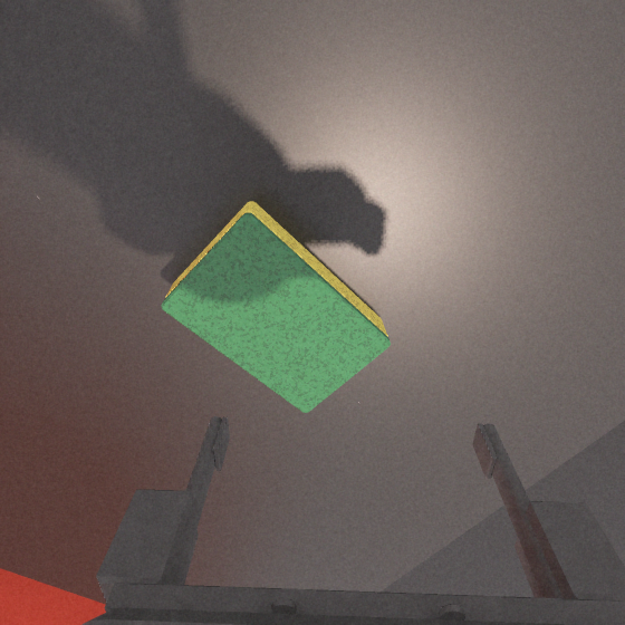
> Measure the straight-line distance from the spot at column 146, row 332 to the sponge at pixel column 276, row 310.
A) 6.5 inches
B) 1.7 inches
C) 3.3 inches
C
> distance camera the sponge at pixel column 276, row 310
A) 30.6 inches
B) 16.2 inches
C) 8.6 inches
C
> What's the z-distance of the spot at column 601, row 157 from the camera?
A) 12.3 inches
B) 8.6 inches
B
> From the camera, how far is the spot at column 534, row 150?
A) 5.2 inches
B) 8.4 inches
B
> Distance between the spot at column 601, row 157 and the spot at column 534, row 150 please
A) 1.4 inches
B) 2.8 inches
A
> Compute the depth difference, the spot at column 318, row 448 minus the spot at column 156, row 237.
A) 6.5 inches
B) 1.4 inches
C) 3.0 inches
C
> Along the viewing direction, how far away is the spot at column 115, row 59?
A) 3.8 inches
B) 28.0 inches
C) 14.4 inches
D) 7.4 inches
D
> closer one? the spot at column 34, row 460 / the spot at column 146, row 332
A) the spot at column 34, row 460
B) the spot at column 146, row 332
B
